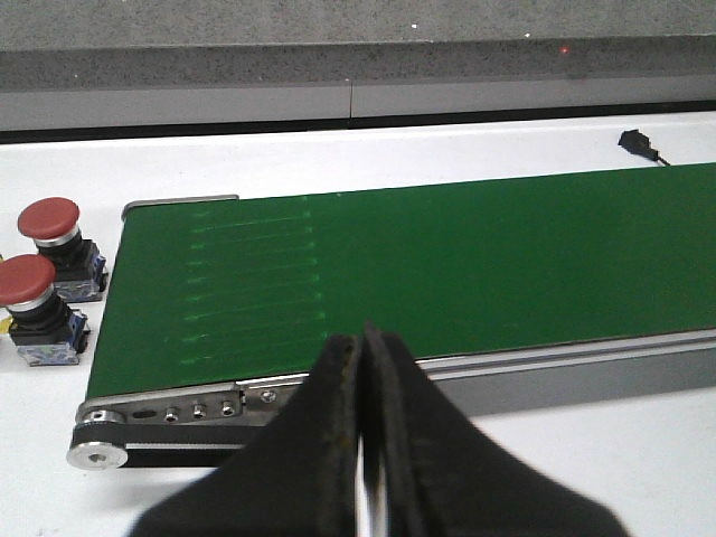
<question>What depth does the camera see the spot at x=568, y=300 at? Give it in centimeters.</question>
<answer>The camera is 33.4 centimeters from the spot at x=568, y=300.</answer>
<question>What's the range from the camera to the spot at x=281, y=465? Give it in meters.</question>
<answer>About 0.068 meters.</answer>
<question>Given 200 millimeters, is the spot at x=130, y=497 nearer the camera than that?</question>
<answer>No.</answer>
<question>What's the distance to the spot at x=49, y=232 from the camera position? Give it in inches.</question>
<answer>Looks like 14.0 inches.</answer>
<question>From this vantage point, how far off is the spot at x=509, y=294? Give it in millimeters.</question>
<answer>I'd say 336 millimeters.</answer>
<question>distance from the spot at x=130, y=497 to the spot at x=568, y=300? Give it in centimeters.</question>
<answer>That's roughly 27.9 centimeters.</answer>
